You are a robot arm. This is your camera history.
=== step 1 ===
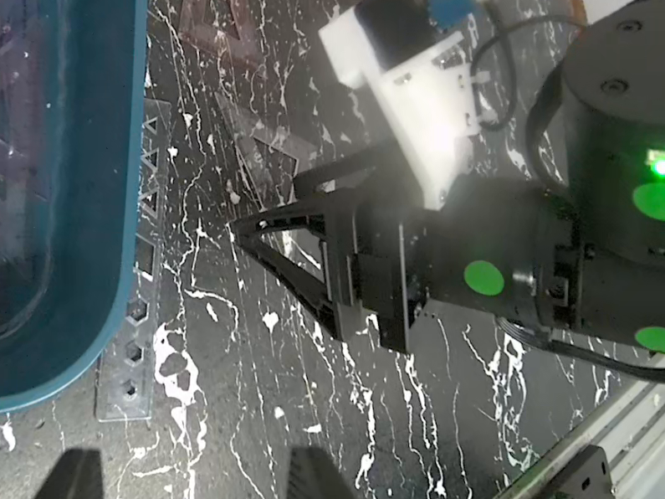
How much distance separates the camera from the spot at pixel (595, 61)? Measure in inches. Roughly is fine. I'd estimate 7 inches.
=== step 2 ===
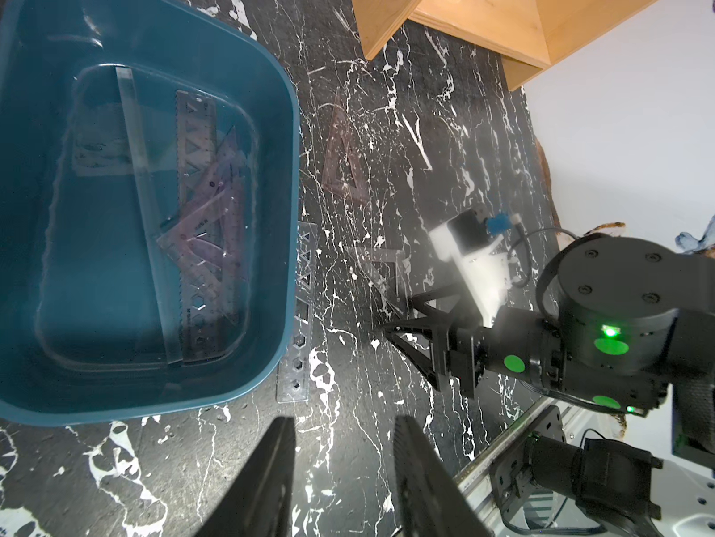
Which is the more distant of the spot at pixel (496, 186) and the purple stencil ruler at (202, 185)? Farther: the spot at pixel (496, 186)
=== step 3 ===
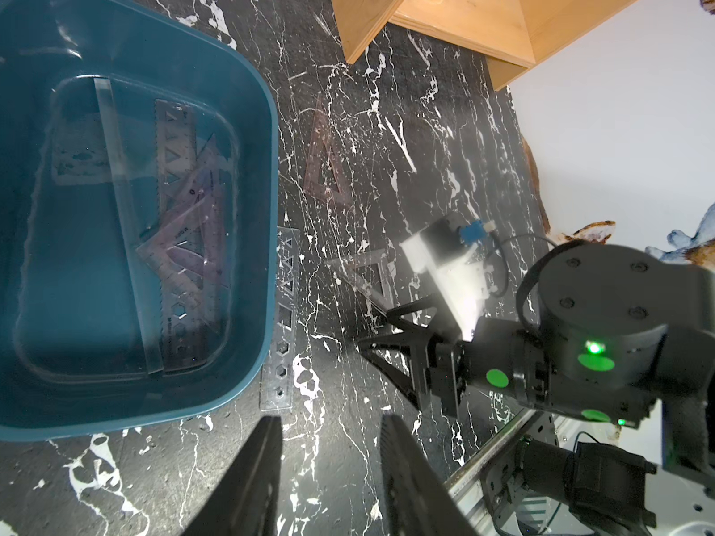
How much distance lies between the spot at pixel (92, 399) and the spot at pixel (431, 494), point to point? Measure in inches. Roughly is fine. Roughly 9 inches.
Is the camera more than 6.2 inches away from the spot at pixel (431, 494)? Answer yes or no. No
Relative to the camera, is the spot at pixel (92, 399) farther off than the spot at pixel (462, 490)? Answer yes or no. No
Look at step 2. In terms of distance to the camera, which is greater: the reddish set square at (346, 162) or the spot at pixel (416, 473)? The reddish set square at (346, 162) lies farther out.
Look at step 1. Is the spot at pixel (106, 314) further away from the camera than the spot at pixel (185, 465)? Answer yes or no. No
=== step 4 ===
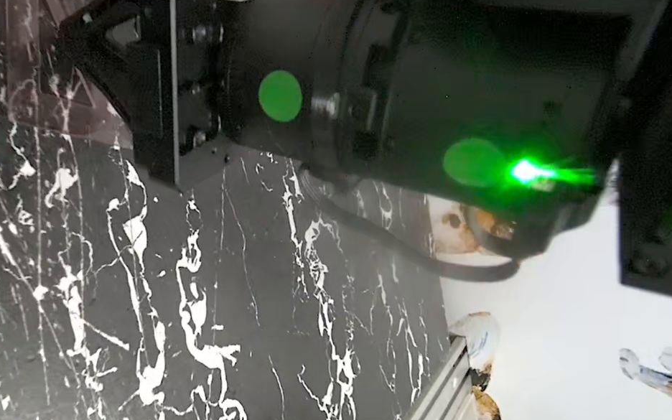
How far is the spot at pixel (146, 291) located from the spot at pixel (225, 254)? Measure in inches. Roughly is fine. ~3 inches
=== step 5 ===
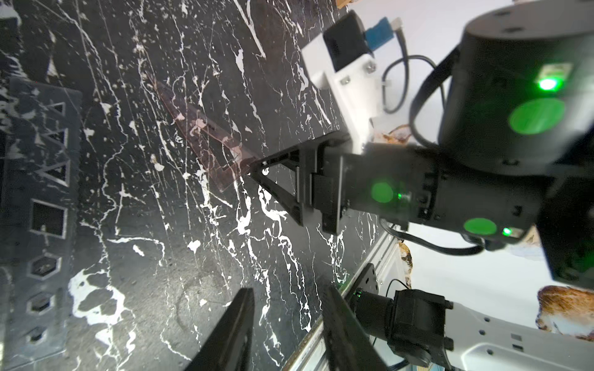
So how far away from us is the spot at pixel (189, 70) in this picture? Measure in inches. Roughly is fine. Approximately 8 inches.
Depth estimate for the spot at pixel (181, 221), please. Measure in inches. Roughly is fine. Estimated at 7 inches.
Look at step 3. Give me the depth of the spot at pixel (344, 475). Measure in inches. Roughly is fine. I'd estimate 12 inches.
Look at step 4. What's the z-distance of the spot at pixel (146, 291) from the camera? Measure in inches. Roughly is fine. I'd estimate 9 inches.
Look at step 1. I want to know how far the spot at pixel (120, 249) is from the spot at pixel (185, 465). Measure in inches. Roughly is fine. They're about 6 inches apart.
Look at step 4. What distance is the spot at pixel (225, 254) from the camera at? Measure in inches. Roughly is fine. 12 inches or so.
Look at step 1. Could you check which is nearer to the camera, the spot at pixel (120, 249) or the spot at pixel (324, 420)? The spot at pixel (120, 249) is the nearer one.
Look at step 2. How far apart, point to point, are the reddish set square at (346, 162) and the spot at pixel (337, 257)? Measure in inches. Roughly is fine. Estimated: 4 inches.
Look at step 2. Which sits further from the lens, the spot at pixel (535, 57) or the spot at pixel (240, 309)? The spot at pixel (535, 57), it's more distant.
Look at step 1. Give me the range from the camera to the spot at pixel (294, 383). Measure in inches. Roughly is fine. Its depth is about 14 inches.
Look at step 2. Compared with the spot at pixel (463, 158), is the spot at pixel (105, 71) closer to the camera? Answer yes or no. Yes
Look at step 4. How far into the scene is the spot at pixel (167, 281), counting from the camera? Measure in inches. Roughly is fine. 10 inches or so.
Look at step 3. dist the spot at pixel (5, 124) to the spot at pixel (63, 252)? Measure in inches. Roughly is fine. Around 3 inches, point to point.
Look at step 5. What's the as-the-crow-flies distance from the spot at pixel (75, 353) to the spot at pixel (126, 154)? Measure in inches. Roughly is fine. I'd say 5 inches.
